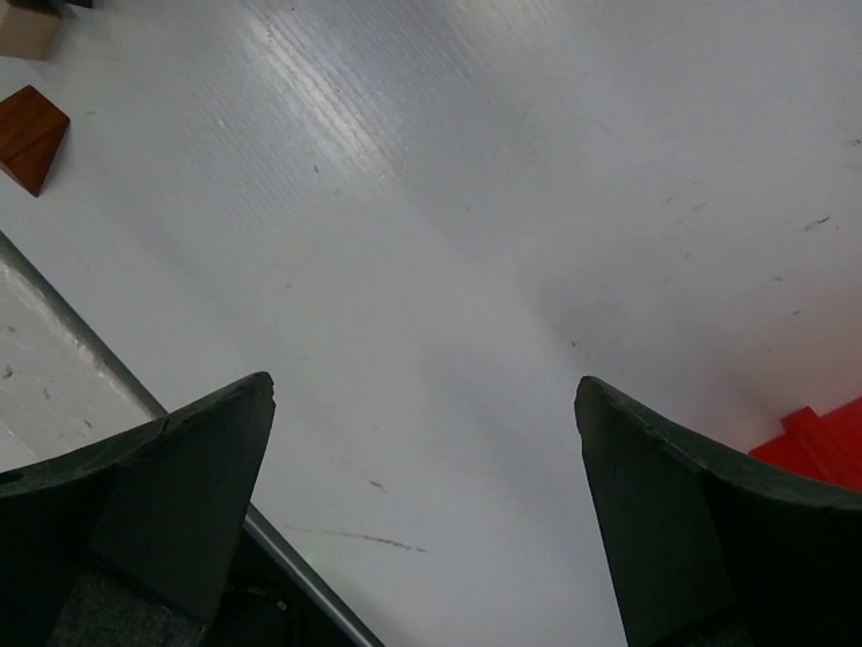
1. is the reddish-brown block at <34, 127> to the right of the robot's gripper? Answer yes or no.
No
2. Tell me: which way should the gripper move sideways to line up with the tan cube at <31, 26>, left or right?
Left
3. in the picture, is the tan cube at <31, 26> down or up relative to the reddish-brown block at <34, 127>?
Up
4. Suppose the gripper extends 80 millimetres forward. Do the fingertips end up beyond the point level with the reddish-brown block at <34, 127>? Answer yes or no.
No
